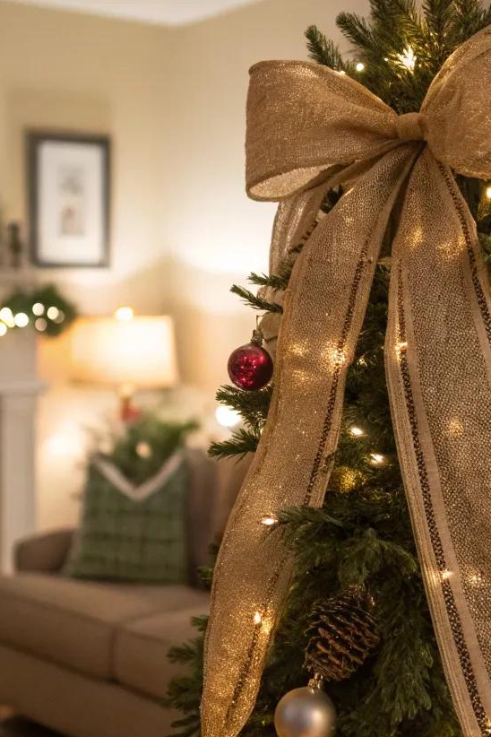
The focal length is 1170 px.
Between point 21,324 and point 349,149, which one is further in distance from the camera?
point 21,324

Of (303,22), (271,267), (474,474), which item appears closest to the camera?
(474,474)

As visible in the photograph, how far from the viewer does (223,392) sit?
1440mm

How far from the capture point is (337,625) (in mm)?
1218

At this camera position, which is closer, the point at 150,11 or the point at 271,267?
the point at 271,267

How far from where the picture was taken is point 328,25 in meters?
4.76

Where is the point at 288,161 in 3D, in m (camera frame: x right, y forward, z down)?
(0.05, 1.31, -0.23)

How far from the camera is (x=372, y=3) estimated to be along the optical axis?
1428mm

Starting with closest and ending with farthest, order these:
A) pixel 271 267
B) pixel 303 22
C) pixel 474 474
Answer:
pixel 474 474, pixel 271 267, pixel 303 22

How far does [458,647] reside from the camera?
1124mm

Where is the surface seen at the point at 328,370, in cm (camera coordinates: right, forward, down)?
(9, 125, 0)

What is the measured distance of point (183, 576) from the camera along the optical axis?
12.9 ft

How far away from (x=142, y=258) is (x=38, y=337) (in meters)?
0.74

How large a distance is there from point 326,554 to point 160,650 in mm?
2200

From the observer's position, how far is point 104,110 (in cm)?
551

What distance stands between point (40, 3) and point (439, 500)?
456cm

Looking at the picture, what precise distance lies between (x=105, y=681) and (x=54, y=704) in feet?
0.92

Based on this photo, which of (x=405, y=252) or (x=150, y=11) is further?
(x=150, y=11)

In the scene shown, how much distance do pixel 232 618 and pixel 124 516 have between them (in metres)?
2.76

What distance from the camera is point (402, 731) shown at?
1.24 meters

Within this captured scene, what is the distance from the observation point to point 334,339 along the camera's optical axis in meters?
1.25

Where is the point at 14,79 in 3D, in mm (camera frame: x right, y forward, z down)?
(-1013, 5182, -1270)

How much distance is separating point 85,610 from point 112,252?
7.59 feet
